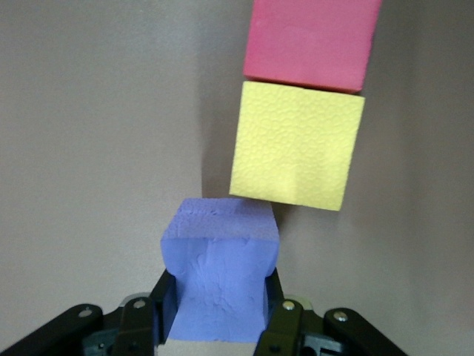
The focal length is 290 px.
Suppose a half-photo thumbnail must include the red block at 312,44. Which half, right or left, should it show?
right
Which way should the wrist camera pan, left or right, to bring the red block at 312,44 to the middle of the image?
right
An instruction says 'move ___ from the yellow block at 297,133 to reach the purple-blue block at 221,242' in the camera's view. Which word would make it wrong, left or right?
right
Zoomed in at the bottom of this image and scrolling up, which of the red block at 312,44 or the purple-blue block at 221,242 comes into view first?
the purple-blue block
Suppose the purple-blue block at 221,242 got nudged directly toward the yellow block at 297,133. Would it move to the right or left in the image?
right
